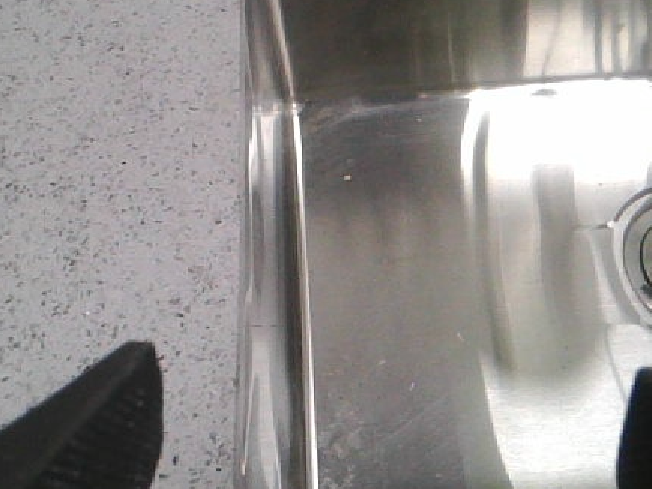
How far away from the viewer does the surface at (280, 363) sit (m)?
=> Around 0.447 m.
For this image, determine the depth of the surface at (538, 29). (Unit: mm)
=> Around 516 mm.
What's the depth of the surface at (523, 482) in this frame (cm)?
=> Depth: 43.8 cm.
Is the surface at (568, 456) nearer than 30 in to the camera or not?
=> Yep.
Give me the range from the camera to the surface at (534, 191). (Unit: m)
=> Close to 0.524 m.
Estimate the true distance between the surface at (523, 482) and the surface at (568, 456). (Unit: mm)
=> Somewhere around 32 mm.
